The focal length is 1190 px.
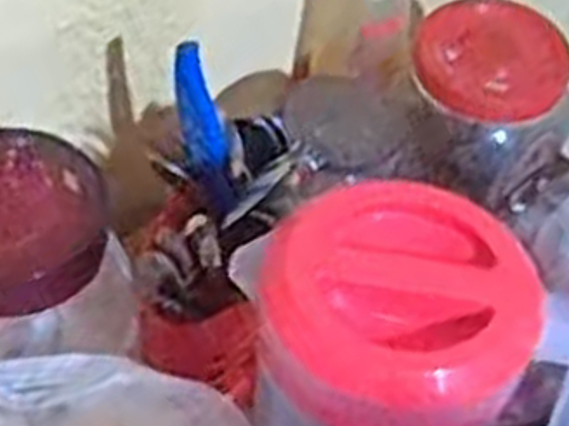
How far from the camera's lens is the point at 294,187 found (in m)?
0.718

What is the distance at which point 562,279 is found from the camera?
2.543 ft

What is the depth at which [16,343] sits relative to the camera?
0.720 meters

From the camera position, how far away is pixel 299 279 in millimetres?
531

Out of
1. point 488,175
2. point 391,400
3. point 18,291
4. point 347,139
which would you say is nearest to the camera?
point 391,400

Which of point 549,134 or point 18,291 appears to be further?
point 549,134

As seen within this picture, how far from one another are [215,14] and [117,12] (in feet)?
0.278

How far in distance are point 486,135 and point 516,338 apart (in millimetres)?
288

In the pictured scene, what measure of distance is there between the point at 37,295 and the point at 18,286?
0.035 feet

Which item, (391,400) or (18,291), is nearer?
(391,400)

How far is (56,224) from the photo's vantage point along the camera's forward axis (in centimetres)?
60.7

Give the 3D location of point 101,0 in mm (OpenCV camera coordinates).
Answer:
(-110, -128, 726)

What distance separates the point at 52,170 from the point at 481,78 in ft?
1.020

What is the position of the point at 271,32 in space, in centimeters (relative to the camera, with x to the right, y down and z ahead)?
(-0.9, -12.9, 85.9)

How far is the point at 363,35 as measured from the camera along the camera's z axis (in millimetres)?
865

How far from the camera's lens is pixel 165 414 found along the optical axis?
1.877ft

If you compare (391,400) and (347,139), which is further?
(347,139)

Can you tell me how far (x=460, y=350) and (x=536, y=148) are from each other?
1.082 feet

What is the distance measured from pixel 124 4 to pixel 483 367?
340 millimetres

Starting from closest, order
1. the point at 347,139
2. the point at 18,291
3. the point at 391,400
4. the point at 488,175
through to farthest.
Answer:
the point at 391,400 < the point at 18,291 < the point at 347,139 < the point at 488,175

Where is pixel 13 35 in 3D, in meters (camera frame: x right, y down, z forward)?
(-0.156, -0.102, 0.692)

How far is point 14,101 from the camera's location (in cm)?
71.8

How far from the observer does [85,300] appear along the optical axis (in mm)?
729
